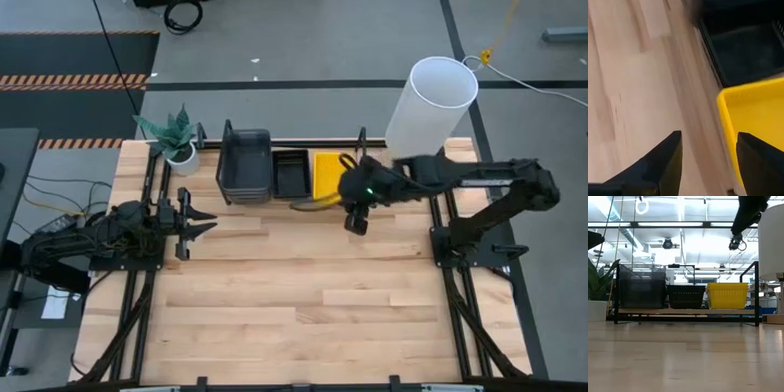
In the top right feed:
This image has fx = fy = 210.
(1) Is pixel (758, 55) out past 470 mm from the camera? (yes/no)
Solution: no
(2) Is pixel (668, 16) out past 700 mm from the camera? (yes/no)
Solution: no
(3) Is pixel (720, 43) out past 900 mm from the camera? (yes/no)
Solution: no
(4) Is pixel (703, 55) out past 300 mm from the camera? (yes/no)
Solution: yes
